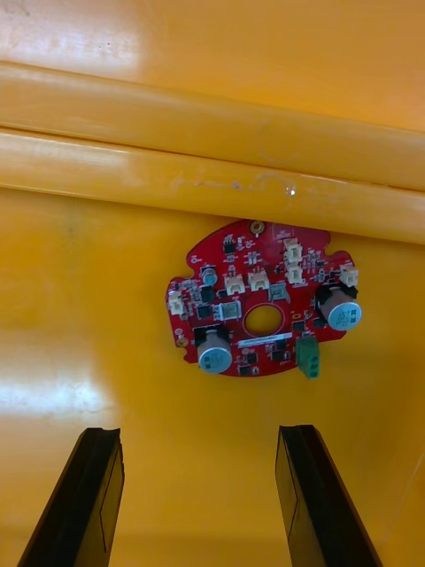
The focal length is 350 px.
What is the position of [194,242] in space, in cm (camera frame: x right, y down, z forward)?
(-0.5, -1.6, 16.7)

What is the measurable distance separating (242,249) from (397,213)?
2.67 inches

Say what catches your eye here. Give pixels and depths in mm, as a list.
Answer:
- board (257, 288): 159 mm

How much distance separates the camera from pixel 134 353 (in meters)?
0.186

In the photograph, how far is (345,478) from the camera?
22.5 cm

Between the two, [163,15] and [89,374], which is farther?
[89,374]

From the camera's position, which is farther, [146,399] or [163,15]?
[146,399]

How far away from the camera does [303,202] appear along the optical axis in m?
0.100

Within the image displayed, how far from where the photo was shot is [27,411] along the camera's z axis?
19.5 cm

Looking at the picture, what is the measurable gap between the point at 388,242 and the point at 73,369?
176 mm

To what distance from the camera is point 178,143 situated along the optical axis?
0.093 metres

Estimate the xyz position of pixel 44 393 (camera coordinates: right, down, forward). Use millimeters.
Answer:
(-88, 66, 192)

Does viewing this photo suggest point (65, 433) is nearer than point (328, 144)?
No

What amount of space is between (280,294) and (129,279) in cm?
7.3

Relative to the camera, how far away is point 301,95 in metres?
0.148

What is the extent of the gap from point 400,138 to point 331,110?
0.066 metres

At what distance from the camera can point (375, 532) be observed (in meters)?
0.244

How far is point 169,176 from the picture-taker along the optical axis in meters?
0.096
